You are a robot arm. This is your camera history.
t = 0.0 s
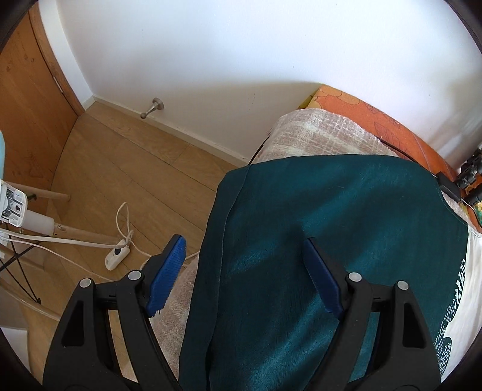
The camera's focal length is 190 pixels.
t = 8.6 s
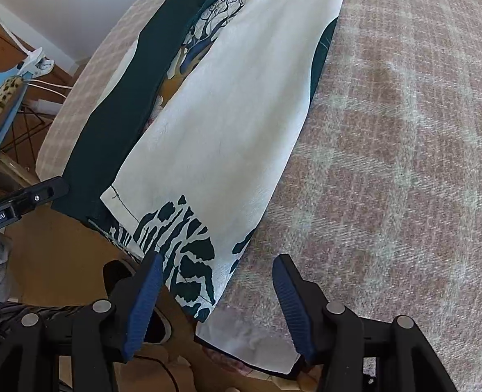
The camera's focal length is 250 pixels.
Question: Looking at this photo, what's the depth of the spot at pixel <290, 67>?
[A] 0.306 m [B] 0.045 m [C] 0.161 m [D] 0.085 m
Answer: [C]

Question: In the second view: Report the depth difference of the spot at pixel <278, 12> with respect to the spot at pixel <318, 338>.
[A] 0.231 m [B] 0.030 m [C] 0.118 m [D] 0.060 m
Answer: [C]

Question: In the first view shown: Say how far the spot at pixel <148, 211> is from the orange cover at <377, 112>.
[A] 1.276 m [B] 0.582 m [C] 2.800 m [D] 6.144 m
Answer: [B]

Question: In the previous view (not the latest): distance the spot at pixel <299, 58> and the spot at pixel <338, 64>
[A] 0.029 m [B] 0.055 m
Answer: [B]

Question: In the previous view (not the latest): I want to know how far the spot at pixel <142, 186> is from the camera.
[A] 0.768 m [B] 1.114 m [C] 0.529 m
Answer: [C]

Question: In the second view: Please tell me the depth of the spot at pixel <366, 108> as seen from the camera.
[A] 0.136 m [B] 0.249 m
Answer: [A]

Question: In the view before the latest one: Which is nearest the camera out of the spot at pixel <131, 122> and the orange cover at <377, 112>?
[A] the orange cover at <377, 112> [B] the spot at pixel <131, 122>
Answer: [A]

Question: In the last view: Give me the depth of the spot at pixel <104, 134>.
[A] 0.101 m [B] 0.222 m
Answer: [B]

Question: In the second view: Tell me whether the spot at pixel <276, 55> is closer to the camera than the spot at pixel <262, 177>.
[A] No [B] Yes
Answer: [A]

